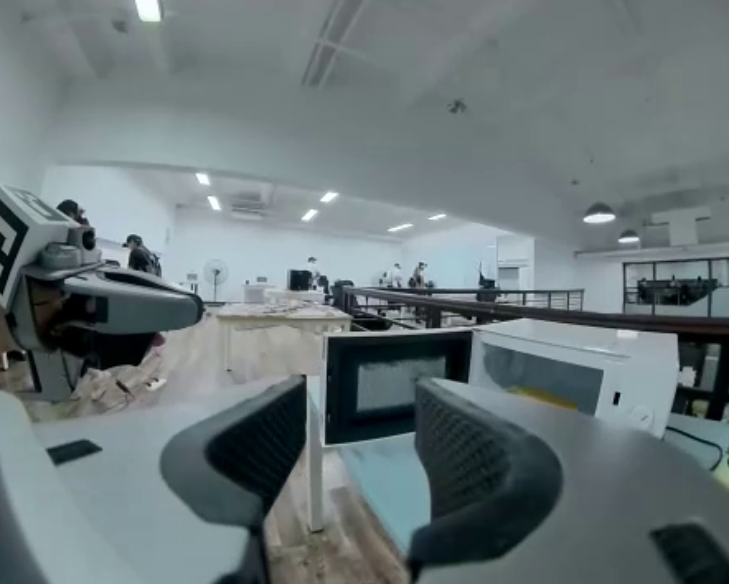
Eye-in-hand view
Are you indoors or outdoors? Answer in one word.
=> Indoors
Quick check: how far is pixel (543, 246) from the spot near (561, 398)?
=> About 6.06 m, straight-line.
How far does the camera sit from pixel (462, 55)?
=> 1.83 m from the camera.
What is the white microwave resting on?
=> A pale blue tabletop
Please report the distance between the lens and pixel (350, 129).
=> Roughly 2.57 m from the viewpoint.
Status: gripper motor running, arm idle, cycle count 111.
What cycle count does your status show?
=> My status shows a cycle count of 111.
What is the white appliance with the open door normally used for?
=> Heating food
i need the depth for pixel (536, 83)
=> 1.97 m or so.
